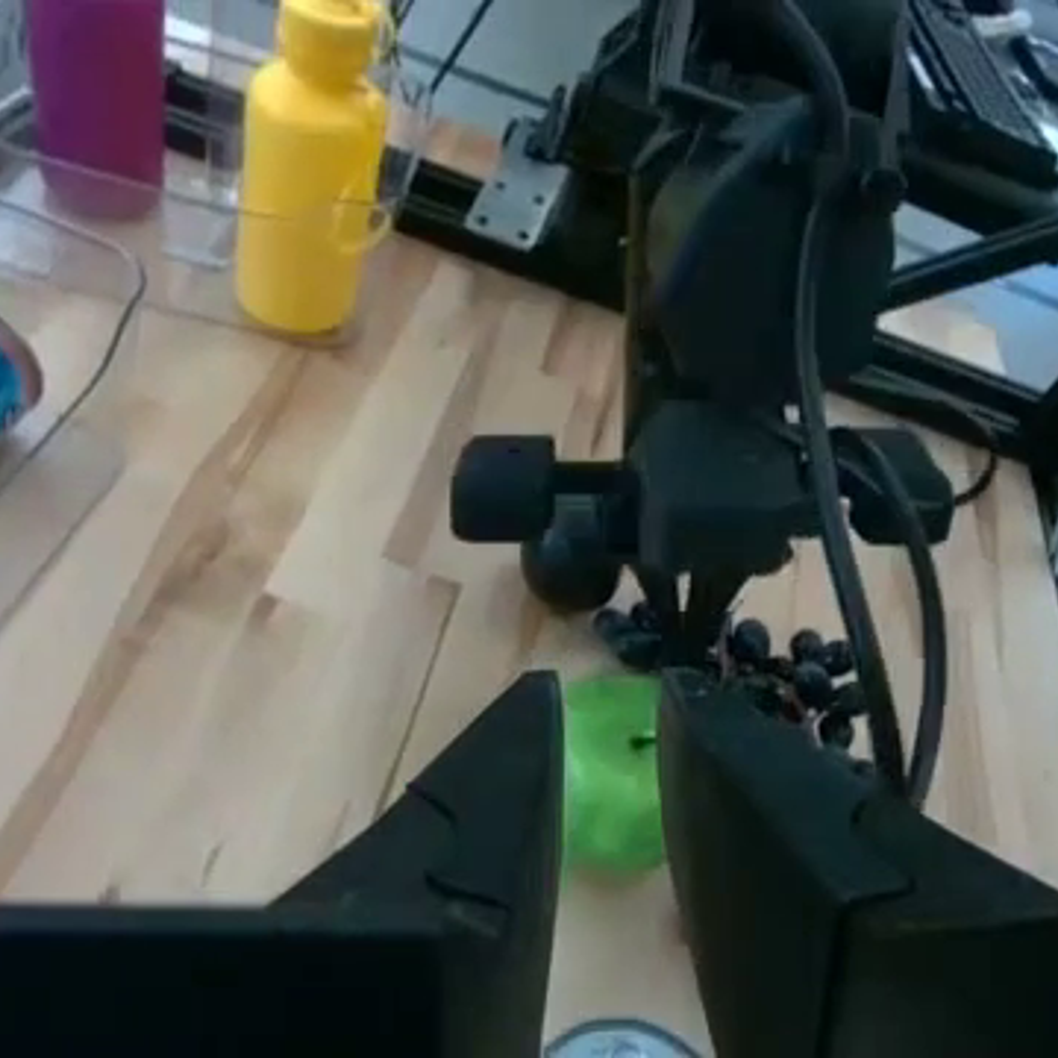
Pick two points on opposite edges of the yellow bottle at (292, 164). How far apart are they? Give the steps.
Physical span: about 7.1 cm
Endpoints: (241, 161), (376, 169)
Span in the image = sqrt((376 - 241)^2 + (169 - 161)^2) = 135 px
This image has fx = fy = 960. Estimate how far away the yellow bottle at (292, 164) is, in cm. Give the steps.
Depth = focal length * physical span / span in the image = 960 * 7.1 / 135 = 50.5 cm
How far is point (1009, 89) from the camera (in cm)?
94.1
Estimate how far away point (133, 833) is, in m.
0.362
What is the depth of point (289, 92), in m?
0.467
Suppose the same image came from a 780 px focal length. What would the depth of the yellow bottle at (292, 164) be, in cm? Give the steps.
Depth = focal length * physical span / span in the image = 780 * 7.1 / 135 = 41.0 cm
